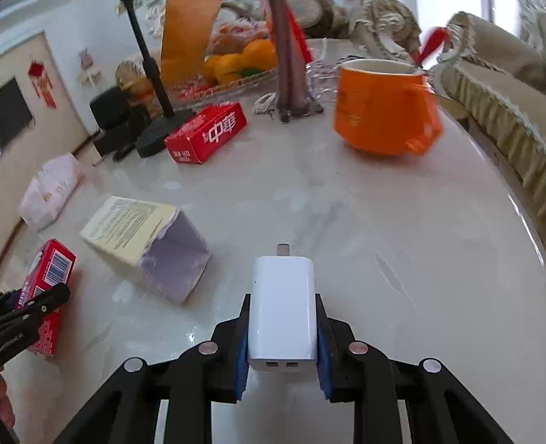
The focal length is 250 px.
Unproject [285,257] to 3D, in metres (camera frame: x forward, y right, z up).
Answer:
(0.107, 0.006, -0.015)

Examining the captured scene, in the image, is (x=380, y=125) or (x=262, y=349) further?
(x=380, y=125)

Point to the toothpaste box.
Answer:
(51, 273)

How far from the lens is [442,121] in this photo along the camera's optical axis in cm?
25.0

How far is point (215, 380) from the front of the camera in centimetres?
6.2

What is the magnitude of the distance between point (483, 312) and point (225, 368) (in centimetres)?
14.4

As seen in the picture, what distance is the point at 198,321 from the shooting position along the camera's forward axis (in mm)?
139

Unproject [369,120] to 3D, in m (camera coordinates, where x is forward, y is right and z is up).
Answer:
(0.185, 0.080, 0.087)

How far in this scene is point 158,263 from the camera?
0.125 metres

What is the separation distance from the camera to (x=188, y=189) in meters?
0.239

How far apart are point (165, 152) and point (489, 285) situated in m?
0.390

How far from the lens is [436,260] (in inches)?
5.18

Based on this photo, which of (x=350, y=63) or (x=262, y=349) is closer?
(x=262, y=349)

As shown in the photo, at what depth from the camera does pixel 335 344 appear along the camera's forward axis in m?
0.078

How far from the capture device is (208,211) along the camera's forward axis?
209 millimetres

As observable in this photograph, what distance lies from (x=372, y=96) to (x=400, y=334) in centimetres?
17.4

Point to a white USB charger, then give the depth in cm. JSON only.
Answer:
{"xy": [281, 311], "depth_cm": 9.1}

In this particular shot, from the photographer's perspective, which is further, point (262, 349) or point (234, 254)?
point (234, 254)

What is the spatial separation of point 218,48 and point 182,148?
46.8 centimetres
